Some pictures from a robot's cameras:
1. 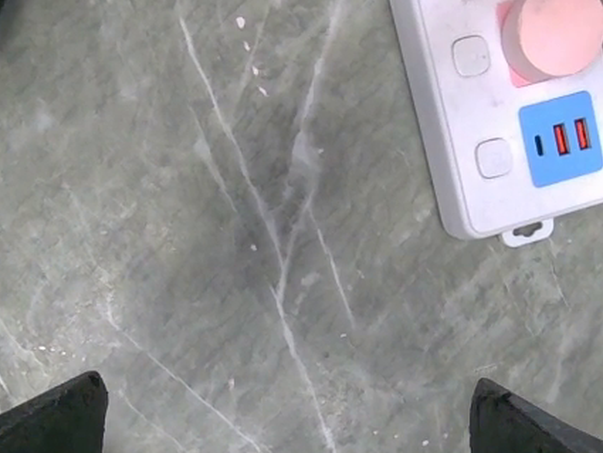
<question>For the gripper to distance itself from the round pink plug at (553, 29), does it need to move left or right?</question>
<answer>left</answer>
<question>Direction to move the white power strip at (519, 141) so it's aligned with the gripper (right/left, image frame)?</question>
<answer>left</answer>
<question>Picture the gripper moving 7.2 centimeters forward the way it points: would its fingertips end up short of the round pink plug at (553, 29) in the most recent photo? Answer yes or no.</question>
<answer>yes</answer>
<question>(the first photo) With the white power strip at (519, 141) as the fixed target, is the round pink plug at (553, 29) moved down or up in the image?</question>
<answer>down</answer>
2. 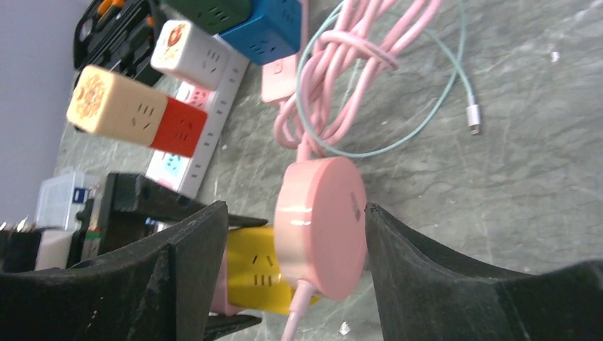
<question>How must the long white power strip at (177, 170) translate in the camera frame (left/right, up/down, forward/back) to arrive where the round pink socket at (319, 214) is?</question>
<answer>16.8 centimeters to the right, 2.6 centimeters down and 18.7 centimeters back</answer>
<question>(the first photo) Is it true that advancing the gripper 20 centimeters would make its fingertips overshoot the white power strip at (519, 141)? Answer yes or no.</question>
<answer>yes</answer>
